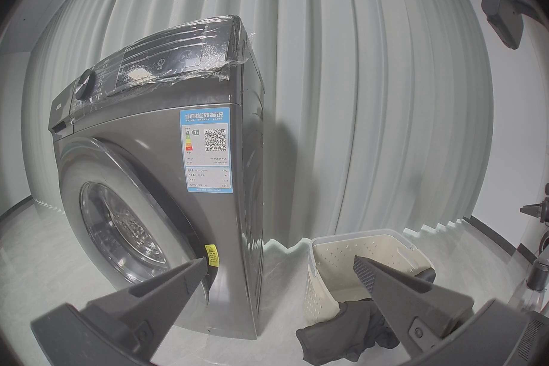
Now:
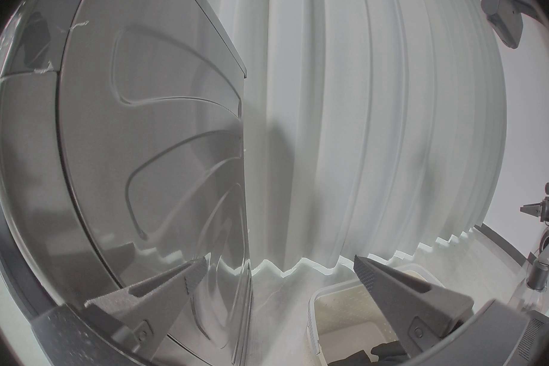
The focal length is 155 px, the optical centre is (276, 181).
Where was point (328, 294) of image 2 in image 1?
[323, 243]
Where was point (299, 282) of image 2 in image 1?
[300, 255]
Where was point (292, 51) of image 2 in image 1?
[296, 70]
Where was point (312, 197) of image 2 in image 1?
[311, 183]
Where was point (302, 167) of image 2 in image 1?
[303, 158]
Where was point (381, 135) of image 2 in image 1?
[365, 134]
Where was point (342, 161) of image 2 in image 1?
[333, 154]
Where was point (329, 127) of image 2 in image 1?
[323, 128]
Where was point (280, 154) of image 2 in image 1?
[286, 148]
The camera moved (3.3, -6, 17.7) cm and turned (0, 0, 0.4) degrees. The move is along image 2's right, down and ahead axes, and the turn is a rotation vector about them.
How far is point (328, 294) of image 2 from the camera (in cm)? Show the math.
Match in image 1: (323, 243)
Lens distortion: too large to triangulate
Depth ≈ 31.4 cm
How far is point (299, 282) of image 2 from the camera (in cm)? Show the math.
Match in image 1: (300, 255)
Lens distortion: too large to triangulate
Depth ≈ 67.5 cm
